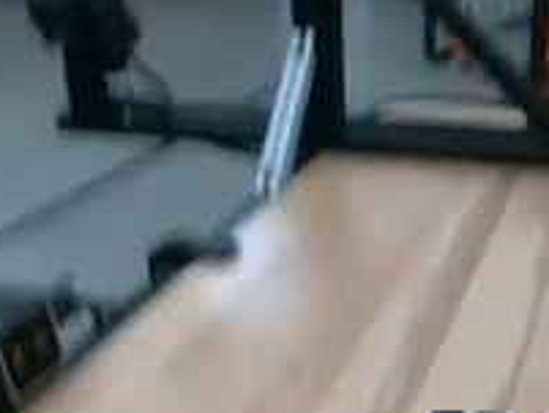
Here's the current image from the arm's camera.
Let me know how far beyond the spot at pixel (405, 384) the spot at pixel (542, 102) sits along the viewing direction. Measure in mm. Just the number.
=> 295
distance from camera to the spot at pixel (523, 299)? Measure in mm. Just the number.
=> 526
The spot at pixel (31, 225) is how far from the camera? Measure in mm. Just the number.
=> 2778
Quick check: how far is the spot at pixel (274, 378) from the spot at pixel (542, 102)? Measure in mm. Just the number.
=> 403
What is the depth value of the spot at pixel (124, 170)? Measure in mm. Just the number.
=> 3221
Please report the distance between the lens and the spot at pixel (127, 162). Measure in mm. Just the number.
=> 3319
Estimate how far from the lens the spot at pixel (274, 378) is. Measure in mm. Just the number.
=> 463
